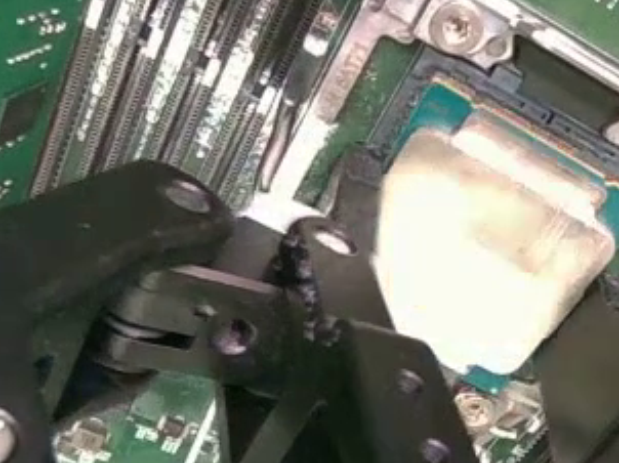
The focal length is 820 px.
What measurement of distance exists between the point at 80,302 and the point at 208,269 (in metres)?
0.022

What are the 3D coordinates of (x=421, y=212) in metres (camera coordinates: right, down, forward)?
(0.020, -0.003, 0.141)

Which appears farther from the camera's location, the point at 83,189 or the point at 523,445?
the point at 523,445

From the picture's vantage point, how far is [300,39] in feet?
0.467

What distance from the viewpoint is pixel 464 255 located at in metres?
0.144

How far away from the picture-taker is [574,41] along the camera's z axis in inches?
5.31

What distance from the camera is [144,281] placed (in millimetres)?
100

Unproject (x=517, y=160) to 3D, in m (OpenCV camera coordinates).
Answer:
(0.035, -0.012, 0.136)

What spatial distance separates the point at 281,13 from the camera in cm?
14.1

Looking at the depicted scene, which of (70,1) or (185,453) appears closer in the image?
(70,1)

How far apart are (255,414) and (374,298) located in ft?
0.073

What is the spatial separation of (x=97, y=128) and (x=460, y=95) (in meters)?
0.065

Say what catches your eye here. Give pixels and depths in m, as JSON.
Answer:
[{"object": "cpu", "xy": [488, 244], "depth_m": 0.142}]

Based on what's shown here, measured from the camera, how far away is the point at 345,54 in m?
0.143

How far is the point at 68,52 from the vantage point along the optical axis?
0.470ft

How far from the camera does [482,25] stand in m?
0.131

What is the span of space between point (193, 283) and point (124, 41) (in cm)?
5.9

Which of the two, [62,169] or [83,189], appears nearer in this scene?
[83,189]
